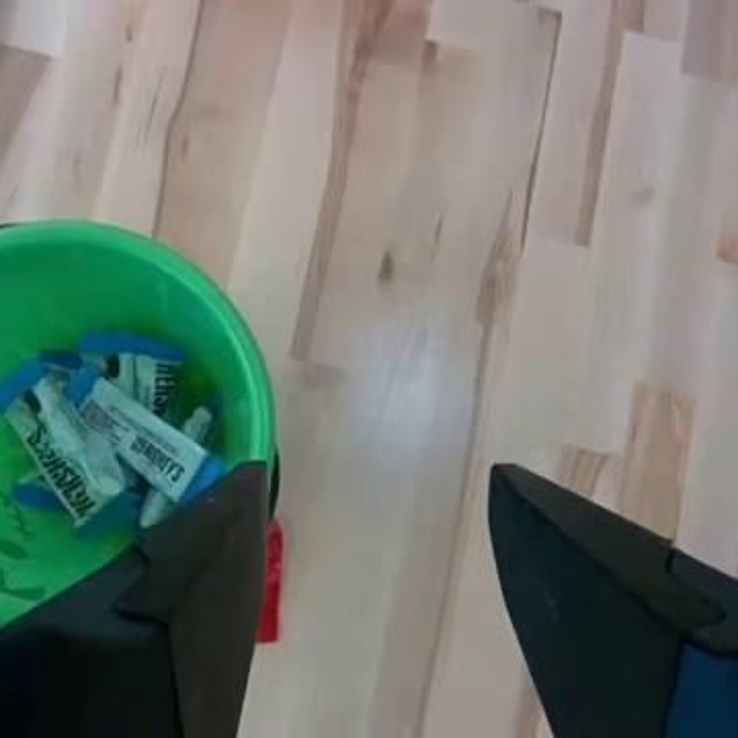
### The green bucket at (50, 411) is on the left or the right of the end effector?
I'd say left.

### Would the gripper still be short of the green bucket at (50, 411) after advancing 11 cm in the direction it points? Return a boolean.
true

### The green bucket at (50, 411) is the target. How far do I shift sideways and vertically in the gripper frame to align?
Shift 14.2 cm to the left and 7.1 cm down.

